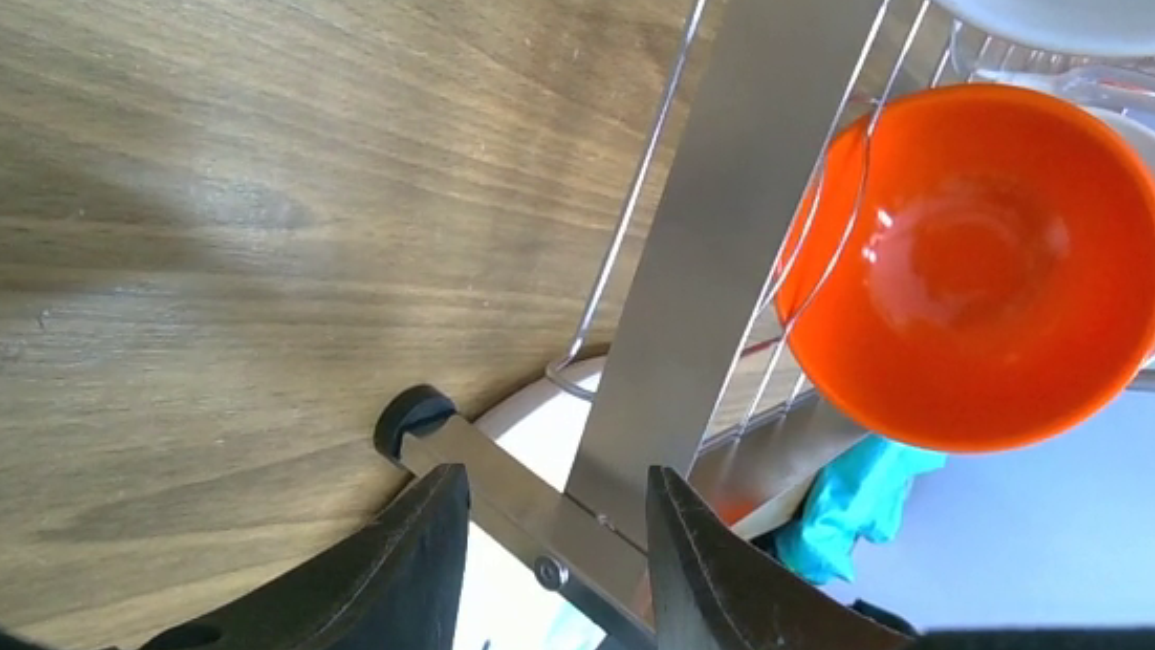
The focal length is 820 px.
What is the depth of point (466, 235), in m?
0.21
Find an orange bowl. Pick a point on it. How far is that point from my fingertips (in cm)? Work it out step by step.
Where the fingertips would meet: pixel (555, 480), depth ≈ 14.9 cm
Orange bowl: pixel (992, 302), depth ≈ 26.1 cm
Forward = object depth − fingertip depth = 26.1 − 14.9 = 11.2 cm
Right of the fingertips ≈ 13.5 cm
Down from the fingertips ≈ -4.2 cm
Distance = √(forward² + right² + down²) = √(11.2² + 13.5² + (-4.2)²) = 18.0 cm
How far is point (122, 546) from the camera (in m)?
0.17
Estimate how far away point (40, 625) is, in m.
0.17
